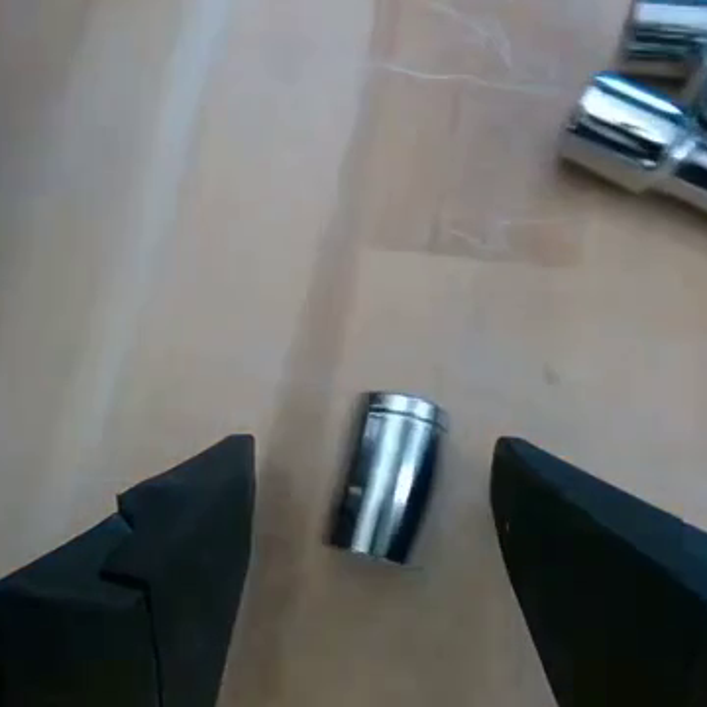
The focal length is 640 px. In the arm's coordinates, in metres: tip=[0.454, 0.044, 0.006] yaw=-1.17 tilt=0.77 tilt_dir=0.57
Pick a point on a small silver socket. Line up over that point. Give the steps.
Small silver socket: at (387, 478)
Spot straight below the gripper: (355, 471)
Gap right in the picture ~ 0.006 m
Gap up in the picture ~ -0.002 m
Picture right, in the arm's axes = (cos(yaw), sin(yaw)) = (cos(-1.17), sin(-1.17)) = (0.390, -0.921)
Picture up, in the arm's axes = (-sin(yaw), cos(yaw)) = (0.921, 0.390)
Move = gap right * picture right + gap up * picture up = 0.006 * (0.390, -0.921) + (-0.002) * (0.921, 0.390) = (0.000, -0.006) m
Goal = tip + move = (0.454, 0.044) + (0.000, -0.006) = (0.454, 0.038) m
Length of the move = sqrt(0.000**2 + (-0.006)**2) = 0.006 m
Lined up before the move (within 0.02 m)? 0.006 < 0.02, so yes
